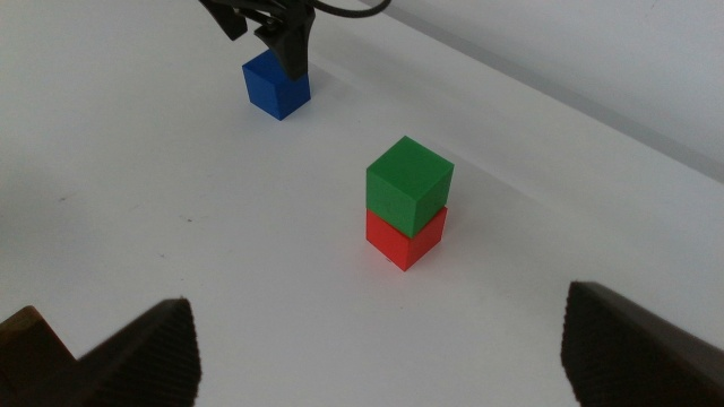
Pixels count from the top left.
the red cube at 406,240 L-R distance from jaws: right by 0.03 meters
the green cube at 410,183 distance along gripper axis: 0.26 meters
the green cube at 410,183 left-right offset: right by 0.03 meters
